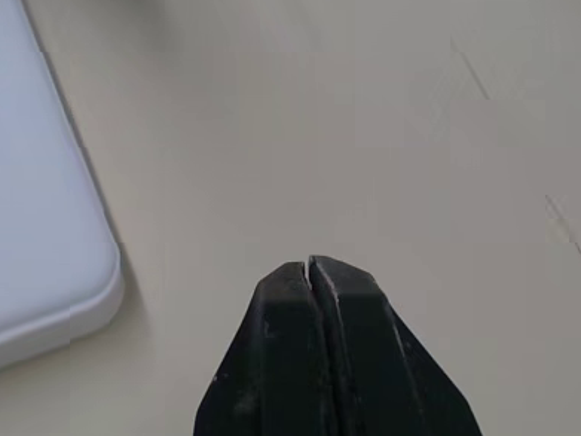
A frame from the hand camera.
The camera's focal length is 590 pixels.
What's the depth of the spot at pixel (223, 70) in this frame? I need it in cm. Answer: 26.5
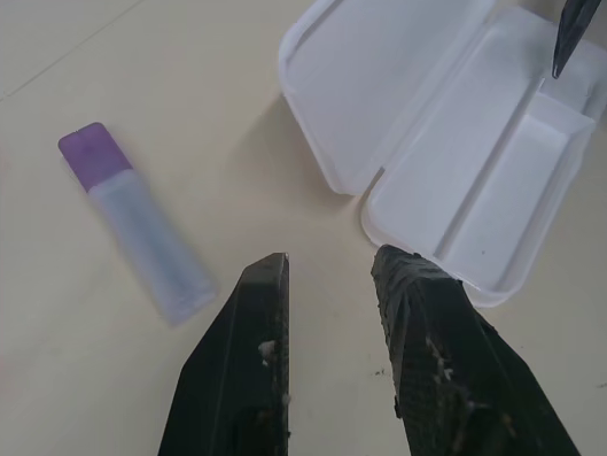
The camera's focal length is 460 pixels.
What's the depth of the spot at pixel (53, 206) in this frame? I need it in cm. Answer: 23.2
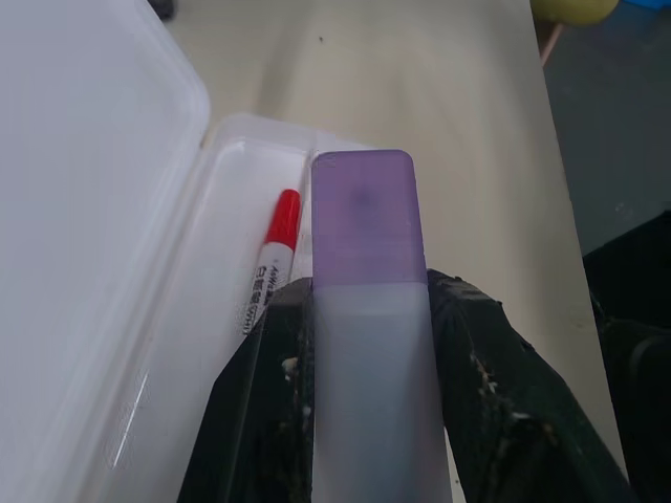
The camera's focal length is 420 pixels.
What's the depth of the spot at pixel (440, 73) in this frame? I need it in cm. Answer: 28.9
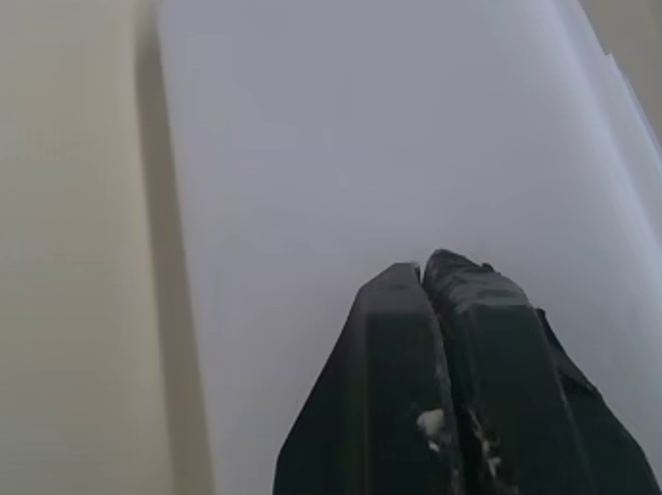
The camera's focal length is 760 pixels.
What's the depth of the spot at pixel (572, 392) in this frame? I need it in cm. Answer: 6.9
